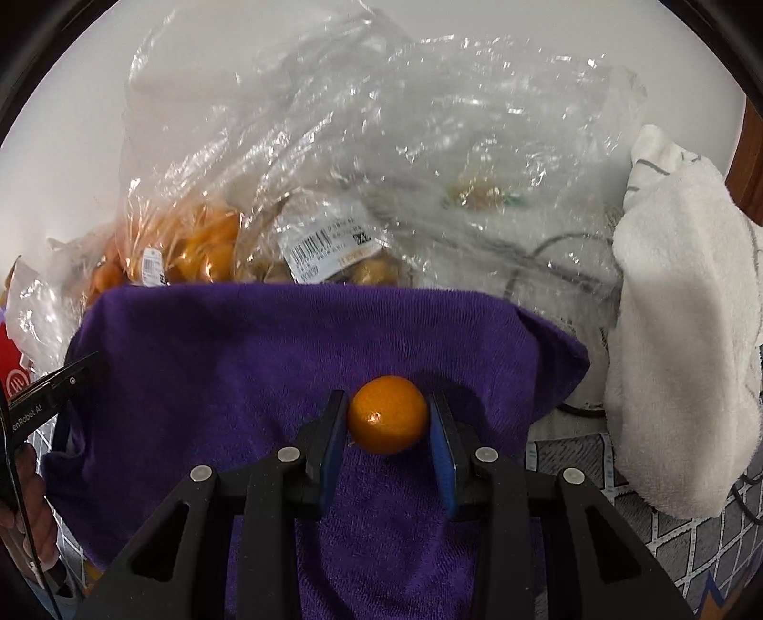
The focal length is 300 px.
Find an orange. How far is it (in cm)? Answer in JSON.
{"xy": [387, 416], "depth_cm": 10.0}
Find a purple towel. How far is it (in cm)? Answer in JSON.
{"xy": [218, 373], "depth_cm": 15.7}
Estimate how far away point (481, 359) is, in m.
0.117
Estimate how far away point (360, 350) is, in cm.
14.3
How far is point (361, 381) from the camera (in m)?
0.142
